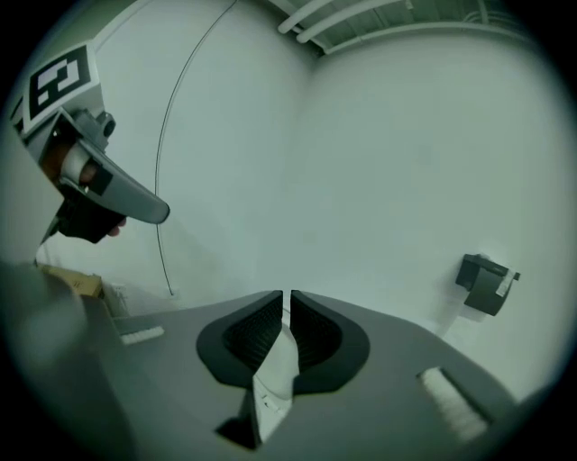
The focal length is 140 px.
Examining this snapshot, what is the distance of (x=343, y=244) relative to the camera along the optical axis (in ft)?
1.817

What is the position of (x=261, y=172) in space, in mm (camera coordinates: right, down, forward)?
(-182, -361, 840)

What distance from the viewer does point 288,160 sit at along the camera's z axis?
889mm

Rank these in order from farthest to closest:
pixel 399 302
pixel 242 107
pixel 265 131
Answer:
pixel 265 131, pixel 242 107, pixel 399 302

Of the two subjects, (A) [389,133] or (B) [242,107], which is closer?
(A) [389,133]

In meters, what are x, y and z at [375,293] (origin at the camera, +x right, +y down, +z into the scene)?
(0.321, 0.247, 0.428)

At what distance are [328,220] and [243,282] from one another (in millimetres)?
773

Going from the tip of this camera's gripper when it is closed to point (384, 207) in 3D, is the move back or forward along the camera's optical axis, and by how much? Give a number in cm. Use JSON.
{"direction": "forward", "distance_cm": 34.0}

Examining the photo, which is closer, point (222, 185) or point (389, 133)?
point (389, 133)

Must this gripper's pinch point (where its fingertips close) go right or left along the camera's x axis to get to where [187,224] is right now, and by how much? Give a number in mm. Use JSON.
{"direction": "left", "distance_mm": 536}

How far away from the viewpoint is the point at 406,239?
381mm

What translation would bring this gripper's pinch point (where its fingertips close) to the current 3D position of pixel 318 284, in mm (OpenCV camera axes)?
(148, 220, 505)

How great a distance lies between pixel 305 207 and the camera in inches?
28.78

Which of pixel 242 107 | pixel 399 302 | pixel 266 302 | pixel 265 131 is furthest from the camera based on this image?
pixel 265 131

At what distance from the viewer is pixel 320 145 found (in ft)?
2.288

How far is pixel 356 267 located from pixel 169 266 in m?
0.944

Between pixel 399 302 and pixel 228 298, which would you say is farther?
pixel 228 298

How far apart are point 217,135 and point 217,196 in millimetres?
342

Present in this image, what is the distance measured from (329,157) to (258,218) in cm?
58.5

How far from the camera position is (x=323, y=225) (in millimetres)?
636

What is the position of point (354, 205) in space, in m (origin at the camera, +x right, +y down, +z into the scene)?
(0.275, -0.092, 0.534)

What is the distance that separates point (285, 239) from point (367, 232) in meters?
0.465

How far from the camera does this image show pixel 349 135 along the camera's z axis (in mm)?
571

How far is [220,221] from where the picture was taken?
752mm

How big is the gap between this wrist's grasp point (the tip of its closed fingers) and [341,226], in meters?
0.523

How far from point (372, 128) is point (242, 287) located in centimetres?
127.5

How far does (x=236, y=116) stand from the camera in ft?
2.075
